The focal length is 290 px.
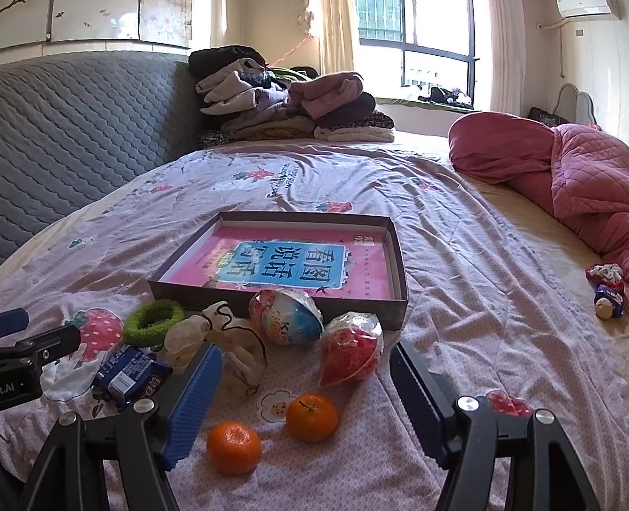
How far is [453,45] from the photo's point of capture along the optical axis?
8.305 ft

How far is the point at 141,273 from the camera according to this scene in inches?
14.86

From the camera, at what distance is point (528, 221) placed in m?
0.54

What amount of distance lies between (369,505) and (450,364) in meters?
0.15

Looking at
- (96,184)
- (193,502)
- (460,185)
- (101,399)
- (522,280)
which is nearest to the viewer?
(193,502)

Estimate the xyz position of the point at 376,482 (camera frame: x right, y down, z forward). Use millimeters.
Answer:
(44, 155, 150)

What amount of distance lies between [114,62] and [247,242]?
1.05 m

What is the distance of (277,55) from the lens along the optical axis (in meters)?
2.33

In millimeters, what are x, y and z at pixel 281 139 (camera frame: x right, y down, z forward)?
(-158, -574, 1337)

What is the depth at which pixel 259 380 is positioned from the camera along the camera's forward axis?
0.22m

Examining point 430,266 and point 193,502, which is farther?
point 430,266

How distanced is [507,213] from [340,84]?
98.9cm

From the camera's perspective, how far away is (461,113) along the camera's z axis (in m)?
2.44

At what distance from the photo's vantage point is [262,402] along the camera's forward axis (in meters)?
0.21

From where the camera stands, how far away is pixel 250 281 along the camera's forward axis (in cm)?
35.8

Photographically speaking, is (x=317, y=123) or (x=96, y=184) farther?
(x=317, y=123)

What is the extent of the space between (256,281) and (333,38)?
8.847 feet

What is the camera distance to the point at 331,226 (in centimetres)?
48.1

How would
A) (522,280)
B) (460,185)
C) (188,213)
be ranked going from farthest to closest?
(460,185), (188,213), (522,280)

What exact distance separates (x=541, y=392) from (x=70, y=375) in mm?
478

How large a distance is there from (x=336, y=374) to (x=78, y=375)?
26.5 cm

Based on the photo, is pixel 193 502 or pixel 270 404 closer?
pixel 193 502

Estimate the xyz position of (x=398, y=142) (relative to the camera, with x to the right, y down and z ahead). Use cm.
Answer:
(40.1, -54.1, 126.3)
